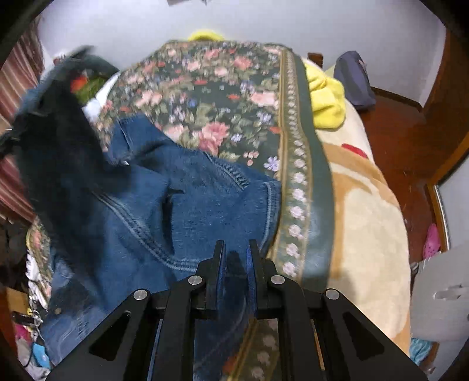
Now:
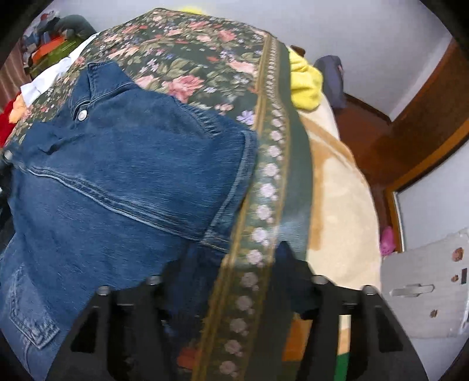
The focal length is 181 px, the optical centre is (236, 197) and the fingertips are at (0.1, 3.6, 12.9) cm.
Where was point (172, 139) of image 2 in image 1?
[209, 195]
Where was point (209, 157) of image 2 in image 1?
[241, 207]
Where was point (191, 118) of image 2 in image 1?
[224, 173]
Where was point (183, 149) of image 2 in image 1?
[219, 203]
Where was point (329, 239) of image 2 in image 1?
[349, 267]
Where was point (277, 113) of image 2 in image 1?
[299, 152]
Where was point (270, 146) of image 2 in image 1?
[295, 189]
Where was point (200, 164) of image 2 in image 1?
[234, 213]
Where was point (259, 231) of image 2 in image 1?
[289, 265]
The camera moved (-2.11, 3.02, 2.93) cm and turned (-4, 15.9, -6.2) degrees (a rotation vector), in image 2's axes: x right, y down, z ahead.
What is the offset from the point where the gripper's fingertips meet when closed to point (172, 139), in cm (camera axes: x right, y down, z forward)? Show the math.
Match in image 1: (209, 195)
Lens distortion: too large to triangulate
Estimated depth ≈ 14.6 cm
Right of the camera ≈ -5.6 cm
Down from the camera ≈ -5.1 cm
From the fingertips = (right, down, depth) - fingertips = (-5.6, -5.1, 14.6) - (0.1, 3.6, 12.9) = (-5.7, -8.7, 1.7) cm
Between the fingers? no
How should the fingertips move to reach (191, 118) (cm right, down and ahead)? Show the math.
Match in image 1: (224, 173)
Lens distortion: too large to triangulate
Estimated depth ≈ 15.2 cm
Right of the camera ≈ -4.1 cm
Down from the camera ≈ -7.3 cm
From the fingertips = (right, down, depth) - fingertips = (-4.1, -7.3, 15.2) - (0.1, 3.6, 12.9) = (-4.2, -10.9, 2.3) cm
Between the fingers? no
